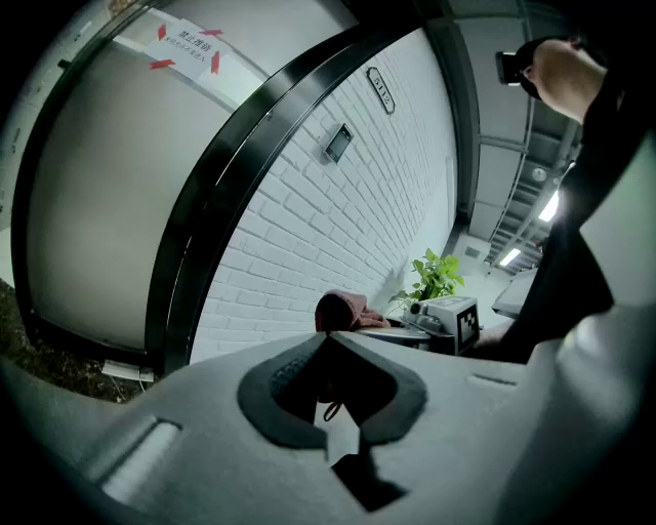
closer one? the spot at [434, 137] / the spot at [220, 282]
Reply in plain English.
Of the spot at [220, 282] and the spot at [434, 137], the one nearer the lens is the spot at [220, 282].
In three-dimensional space, how far apart are the spot at [429, 152] and the spot at [245, 265]? Reply in plain English.
The real-world distance between the spot at [429, 152] and the spot at [245, 265] is approximately 1644 mm.
Please report the distance between the lens and the spot at [321, 121]. Reply in plain English.
The spot at [321, 121] appears at a camera distance of 436 mm.
